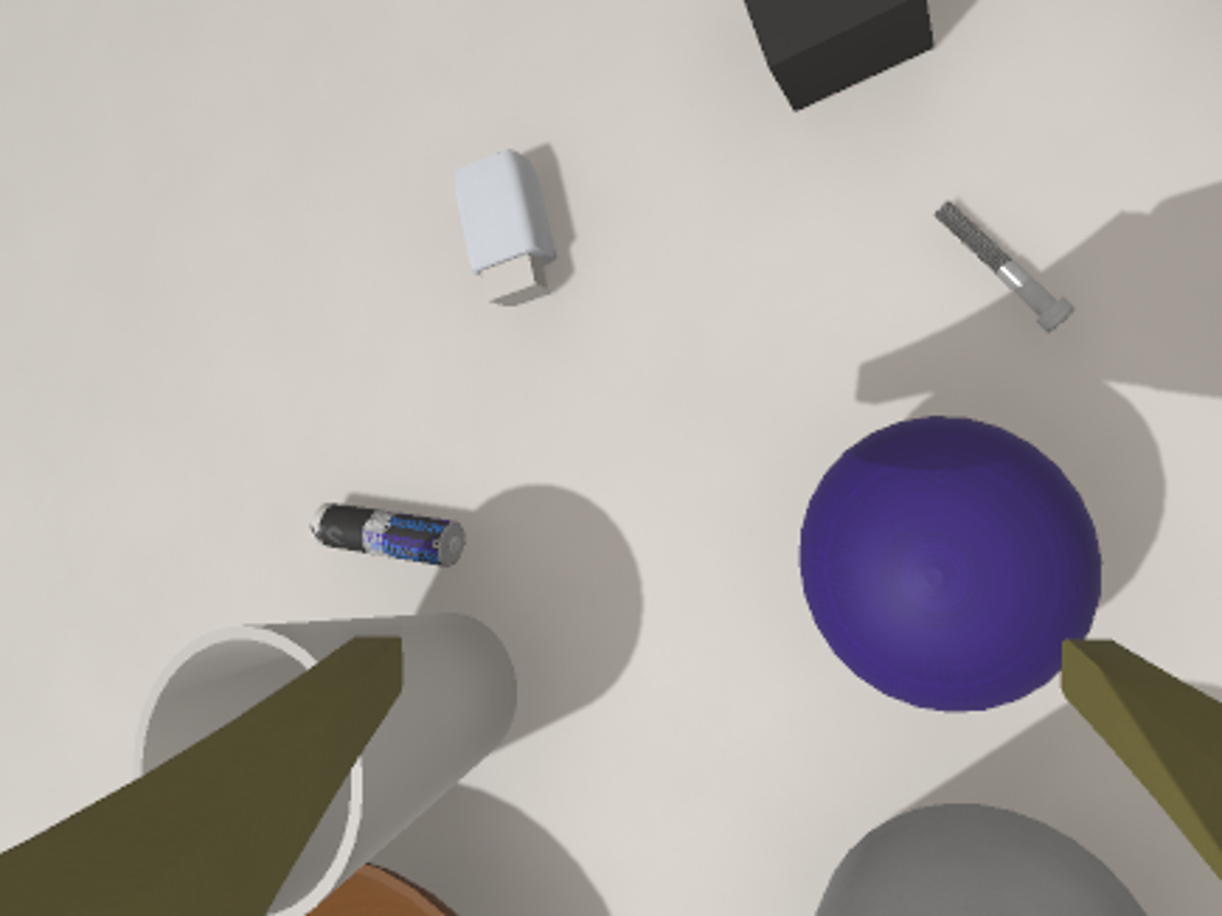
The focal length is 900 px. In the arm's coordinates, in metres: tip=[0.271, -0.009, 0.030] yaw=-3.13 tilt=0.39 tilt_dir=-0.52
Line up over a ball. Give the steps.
Ball: pixel (950, 563)
Going straight down, the gripper lands at: (813, 600)
Error right in the picture ~ 0.030 m
Error up in the picture ~ 0.012 m
Picture right, in the arm's axes = (cos(yaw), sin(yaw)) = (cos(-3.13), sin(-3.13)) = (-1.000, -0.012)
Picture up, in the arm's axes = (-sin(yaw), cos(yaw)) = (0.012, -1.000)
Move = error right * picture right + error up * picture up = 0.030 * (-1.000, -0.012) + 0.012 * (0.012, -1.000) = (-0.030, -0.012) m
Target = tip + move = (0.271, -0.009) + (-0.030, -0.012) = (0.241, -0.021) m
Length of the move = sqrt((-0.030)**2 + (-0.012)**2) = 0.032 m
Lined up already (within 0.02 m)? 0.032 >= 0.02, so no
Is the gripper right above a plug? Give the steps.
Plug: pixel (507, 226)
Going straight down, the gripper lands at: (813, 600)
Error right in the picture ~ -0.101 m
Error up in the picture ~ 0.102 m
Picture right, in the arm's axes = (cos(yaw), sin(yaw)) = (cos(-3.13), sin(-3.13)) = (-1.000, -0.012)
Picture up, in the arm's axes = (-sin(yaw), cos(yaw)) = (0.012, -1.000)
Move = error right * picture right + error up * picture up = -0.101 * (-1.000, -0.012) + 0.102 * (0.012, -1.000) = (0.102, -0.101) m
Target = tip + move = (0.271, -0.009) + (0.102, -0.101) = (0.373, -0.110) m
Length of the move = sqrt(0.102**2 + (-0.101)**2) = 0.144 m
Lined up (within 0.02 m)? 0.144 >= 0.02, so no
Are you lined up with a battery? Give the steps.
Battery: pixel (389, 535)
Going straight down, the gripper lands at: (813, 600)
Error right in the picture ~ -0.142 m
Error up in the picture ~ 0.008 m
Picture right, in the arm's axes = (cos(yaw), sin(yaw)) = (cos(-3.13), sin(-3.13)) = (-1.000, -0.012)
Picture up, in the arm's axes = (-sin(yaw), cos(yaw)) = (0.012, -1.000)
Move = error right * picture right + error up * picture up = -0.142 * (-1.000, -0.012) + 0.008 * (0.012, -1.000) = (0.142, -0.006) m
Target = tip + move = (0.271, -0.009) + (0.142, -0.006) = (0.413, -0.015) m
Length of the move = sqrt(0.142**2 + (-0.006)**2) = 0.142 m
Lined up (within 0.02 m)? 0.142 >= 0.02, so no
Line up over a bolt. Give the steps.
Bolt: pixel (1007, 268)
Going straight down, the gripper lands at: (813, 600)
Error right in the picture ~ 0.042 m
Error up in the picture ~ 0.082 m
Picture right, in the arm's axes = (cos(yaw), sin(yaw)) = (cos(-3.13), sin(-3.13)) = (-1.000, -0.012)
Picture up, in the arm's axes = (-sin(yaw), cos(yaw)) = (0.012, -1.000)
Move = error right * picture right + error up * picture up = 0.042 * (-1.000, -0.012) + 0.082 * (0.012, -1.000) = (-0.041, -0.083) m
Target = tip + move = (0.271, -0.009) + (-0.041, -0.083) = (0.230, -0.092) m
Length of the move = sqrt((-0.041)**2 + (-0.083)**2) = 0.093 m
Lined up already (within 0.02 m)? 0.093 >= 0.02, so no
